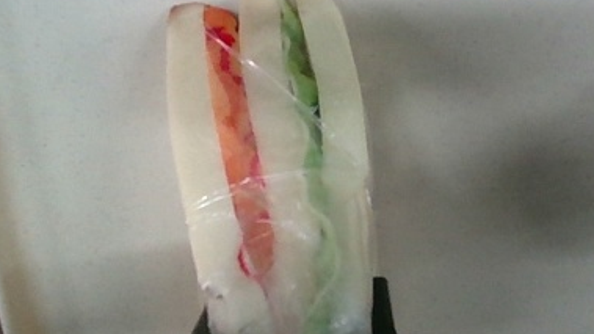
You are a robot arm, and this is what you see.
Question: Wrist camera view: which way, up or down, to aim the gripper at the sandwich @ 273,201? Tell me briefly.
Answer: Direction: up.

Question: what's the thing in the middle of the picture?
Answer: it's a white bread sandwich wrapped in clear plastic.

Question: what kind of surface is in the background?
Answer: a plain, pale whitish surface

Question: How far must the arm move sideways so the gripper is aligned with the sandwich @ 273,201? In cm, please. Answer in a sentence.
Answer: It's 0.2 centimetres left.

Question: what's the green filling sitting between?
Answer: two slices of white bread

